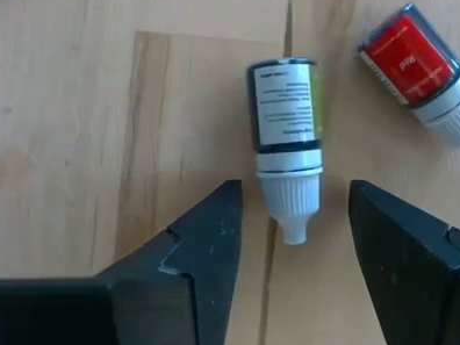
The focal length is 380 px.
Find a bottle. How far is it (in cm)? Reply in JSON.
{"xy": [284, 80], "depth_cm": 9.3}
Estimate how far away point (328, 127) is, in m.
0.11
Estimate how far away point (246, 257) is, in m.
0.11
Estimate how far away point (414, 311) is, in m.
0.07
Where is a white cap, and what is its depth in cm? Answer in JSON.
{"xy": [459, 115], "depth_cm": 9.9}
